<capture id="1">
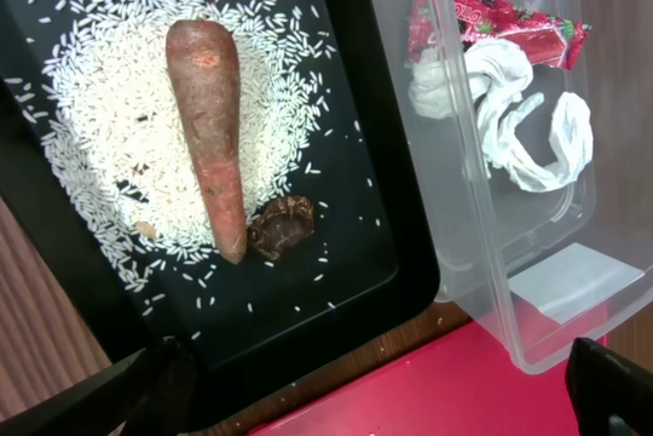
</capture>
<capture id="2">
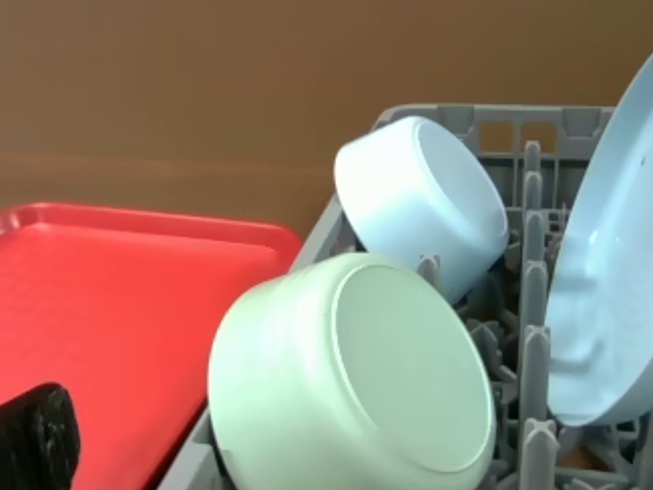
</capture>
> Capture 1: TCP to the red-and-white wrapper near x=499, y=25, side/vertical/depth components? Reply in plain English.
To get to the red-and-white wrapper near x=499, y=25: 0.079m to the right, 0.073m up and 0.212m forward.
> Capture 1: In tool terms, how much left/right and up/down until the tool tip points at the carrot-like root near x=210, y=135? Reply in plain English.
Roughly 0.082m to the left and 0.025m up.
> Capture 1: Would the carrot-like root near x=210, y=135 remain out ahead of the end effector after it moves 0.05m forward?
yes
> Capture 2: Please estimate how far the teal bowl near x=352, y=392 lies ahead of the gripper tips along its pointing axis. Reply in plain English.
Close to 0.091m.
